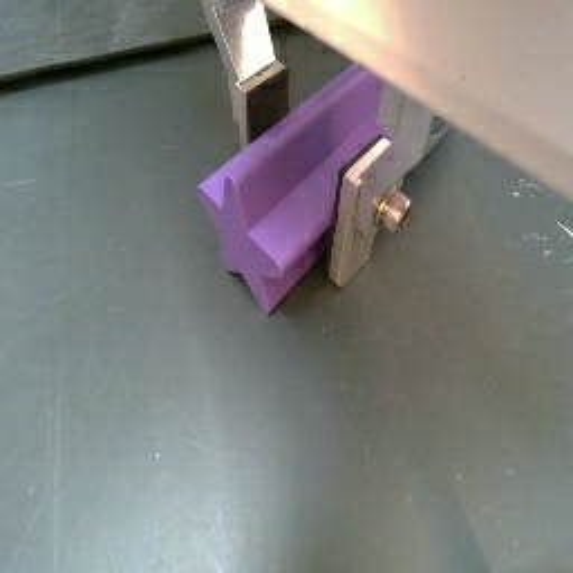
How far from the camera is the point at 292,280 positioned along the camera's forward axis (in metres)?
0.136

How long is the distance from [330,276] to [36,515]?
113 mm

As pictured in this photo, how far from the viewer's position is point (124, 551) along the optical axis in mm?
97

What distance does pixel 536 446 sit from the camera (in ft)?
0.357

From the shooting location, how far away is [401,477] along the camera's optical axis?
105 millimetres

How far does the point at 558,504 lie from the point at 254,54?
0.477ft

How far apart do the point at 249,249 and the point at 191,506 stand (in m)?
0.062

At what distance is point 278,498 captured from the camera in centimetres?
10.3

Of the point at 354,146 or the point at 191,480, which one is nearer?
the point at 191,480

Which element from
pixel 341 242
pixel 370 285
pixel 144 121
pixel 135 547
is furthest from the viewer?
pixel 144 121

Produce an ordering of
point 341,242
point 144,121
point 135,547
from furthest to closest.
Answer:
point 144,121 > point 341,242 > point 135,547

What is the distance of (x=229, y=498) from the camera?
0.103 meters

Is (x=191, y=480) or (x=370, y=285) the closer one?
(x=191, y=480)

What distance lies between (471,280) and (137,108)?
185 mm

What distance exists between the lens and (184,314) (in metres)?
0.134

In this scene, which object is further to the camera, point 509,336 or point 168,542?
point 509,336

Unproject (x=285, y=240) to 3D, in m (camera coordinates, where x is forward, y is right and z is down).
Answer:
(0.111, 0.002, -0.011)

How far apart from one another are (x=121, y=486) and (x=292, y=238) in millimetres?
77

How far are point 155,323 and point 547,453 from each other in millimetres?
135

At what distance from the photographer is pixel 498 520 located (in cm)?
9.9

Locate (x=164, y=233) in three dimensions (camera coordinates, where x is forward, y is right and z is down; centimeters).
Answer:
(15.3, -5.1, -1.8)

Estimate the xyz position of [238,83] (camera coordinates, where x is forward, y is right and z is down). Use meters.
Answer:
(0.126, -0.015, -0.056)

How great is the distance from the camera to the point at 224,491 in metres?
0.104
